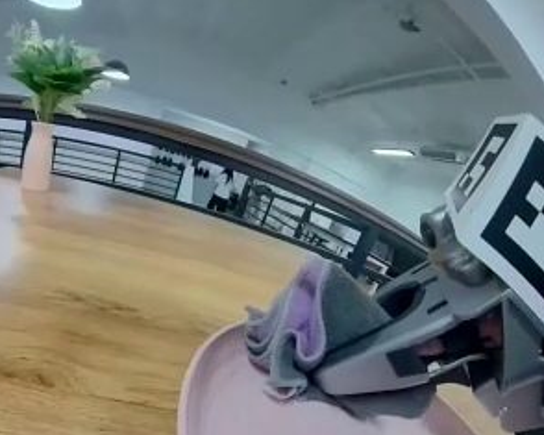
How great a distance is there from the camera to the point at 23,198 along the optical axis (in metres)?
0.363

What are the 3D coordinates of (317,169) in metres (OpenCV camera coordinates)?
(0.949, -1.015, 6.318)

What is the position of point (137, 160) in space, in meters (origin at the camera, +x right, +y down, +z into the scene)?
(-2.637, -1.316, 5.510)

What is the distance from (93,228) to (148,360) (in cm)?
27.5

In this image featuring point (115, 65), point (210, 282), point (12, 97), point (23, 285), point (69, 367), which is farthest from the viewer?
point (115, 65)

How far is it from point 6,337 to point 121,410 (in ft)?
0.284

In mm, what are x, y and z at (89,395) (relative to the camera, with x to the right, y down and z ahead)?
(-89, 85, 98)

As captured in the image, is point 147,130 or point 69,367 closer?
point 69,367

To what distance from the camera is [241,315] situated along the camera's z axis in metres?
0.269

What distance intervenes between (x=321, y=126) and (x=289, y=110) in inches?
27.21

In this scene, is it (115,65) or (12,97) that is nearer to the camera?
(12,97)

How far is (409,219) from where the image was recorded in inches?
228.99

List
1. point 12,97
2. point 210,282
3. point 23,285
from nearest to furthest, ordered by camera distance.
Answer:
point 23,285 < point 210,282 < point 12,97

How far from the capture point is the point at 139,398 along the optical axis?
112mm

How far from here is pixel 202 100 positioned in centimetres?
540.6

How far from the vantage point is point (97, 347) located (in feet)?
0.440

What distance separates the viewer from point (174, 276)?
0.294 meters

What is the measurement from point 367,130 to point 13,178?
6.101 meters

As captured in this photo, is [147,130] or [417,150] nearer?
[147,130]

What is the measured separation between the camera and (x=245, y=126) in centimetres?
581.1

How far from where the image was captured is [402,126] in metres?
5.311

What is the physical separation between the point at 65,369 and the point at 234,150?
0.905m

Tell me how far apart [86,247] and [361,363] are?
11.72 inches
